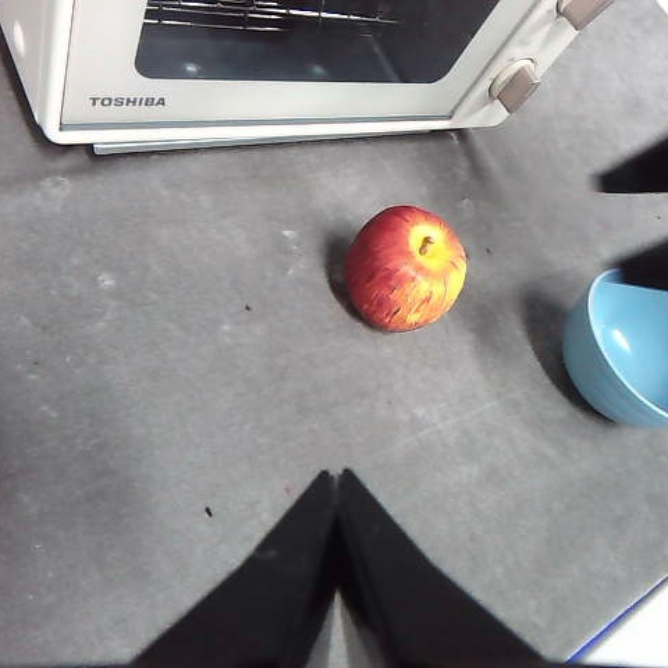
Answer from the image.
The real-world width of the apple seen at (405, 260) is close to seven centimetres.
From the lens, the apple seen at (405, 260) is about thirty-seven centimetres away.
